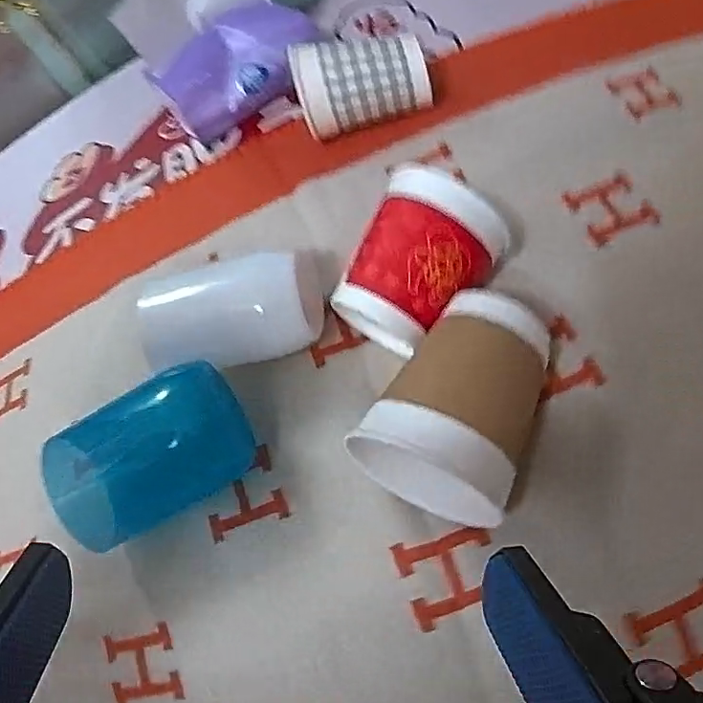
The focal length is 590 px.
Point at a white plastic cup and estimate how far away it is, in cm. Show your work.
Position in the image: (248, 310)
Opposite edges: (219, 261), (243, 364)
Size in pixels = sqrt((243 - 219)^2 + (364 - 261)^2) = 106 px
Actual size: about 6.0 cm
Distance from the camera = focal length * actual size / size in pixels = 590 * 6.0 / 106 = 33.4 cm
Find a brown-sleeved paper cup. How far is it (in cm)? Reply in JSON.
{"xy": [444, 439], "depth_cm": 21.8}
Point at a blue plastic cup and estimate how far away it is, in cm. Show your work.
Position in the image: (163, 448)
Opposite edges: (115, 400), (178, 512)
Size in pixels = sqrt((178 - 115)^2 + (512 - 400)^2) = 129 px
Actual size: about 7.0 cm
Distance from the camera = focal length * actual size / size in pixels = 590 * 7.0 / 129 = 32.0 cm
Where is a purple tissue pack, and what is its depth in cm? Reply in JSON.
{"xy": [227, 72], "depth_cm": 43.0}
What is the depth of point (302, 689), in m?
0.266
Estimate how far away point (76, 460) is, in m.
0.301
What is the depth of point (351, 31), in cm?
46.9
